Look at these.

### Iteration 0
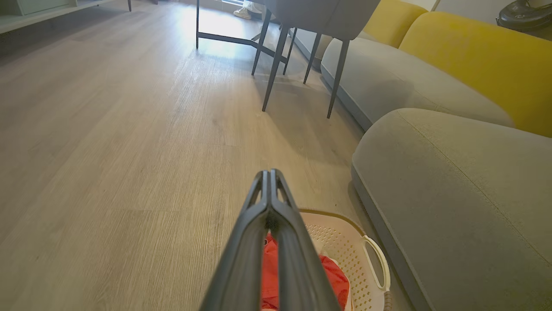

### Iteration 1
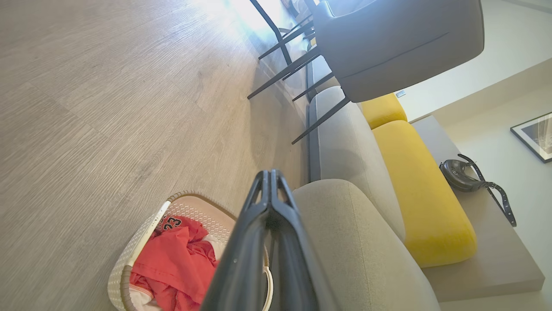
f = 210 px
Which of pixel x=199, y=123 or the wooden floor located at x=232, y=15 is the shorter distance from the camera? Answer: pixel x=199, y=123
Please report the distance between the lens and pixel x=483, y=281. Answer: 1.28m
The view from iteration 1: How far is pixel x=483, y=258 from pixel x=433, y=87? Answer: 1.82m
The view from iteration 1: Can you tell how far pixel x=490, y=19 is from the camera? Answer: 2.44m
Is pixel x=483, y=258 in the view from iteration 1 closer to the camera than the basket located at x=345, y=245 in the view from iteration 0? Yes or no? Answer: no
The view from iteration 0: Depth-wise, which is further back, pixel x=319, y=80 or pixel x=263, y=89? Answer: pixel x=319, y=80
